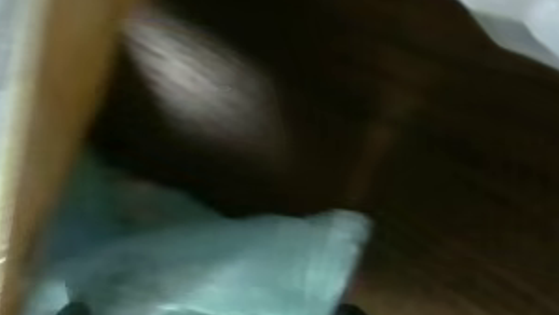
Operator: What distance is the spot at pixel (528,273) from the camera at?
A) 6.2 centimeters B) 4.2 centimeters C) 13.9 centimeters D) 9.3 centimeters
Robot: D
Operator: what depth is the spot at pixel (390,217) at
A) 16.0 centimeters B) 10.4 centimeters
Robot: B
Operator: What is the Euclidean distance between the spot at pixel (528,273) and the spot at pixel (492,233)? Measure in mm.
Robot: 7 millimeters
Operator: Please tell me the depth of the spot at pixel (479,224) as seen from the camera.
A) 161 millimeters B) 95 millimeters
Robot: B
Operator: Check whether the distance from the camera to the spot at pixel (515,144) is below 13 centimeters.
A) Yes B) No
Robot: A
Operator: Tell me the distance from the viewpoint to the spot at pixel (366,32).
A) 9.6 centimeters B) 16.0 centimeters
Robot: A
